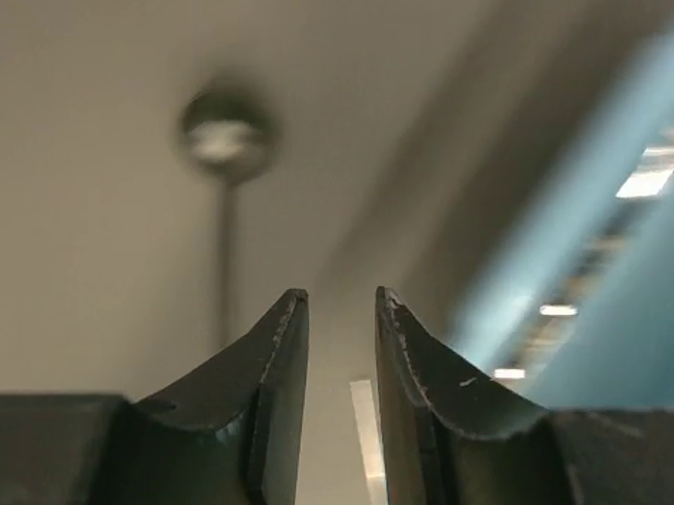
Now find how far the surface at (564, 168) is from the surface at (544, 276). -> 61 mm
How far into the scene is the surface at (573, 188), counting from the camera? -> 292 mm
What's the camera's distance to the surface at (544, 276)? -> 312 mm
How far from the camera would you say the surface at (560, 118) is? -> 297 mm
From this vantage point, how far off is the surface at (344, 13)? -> 276 mm
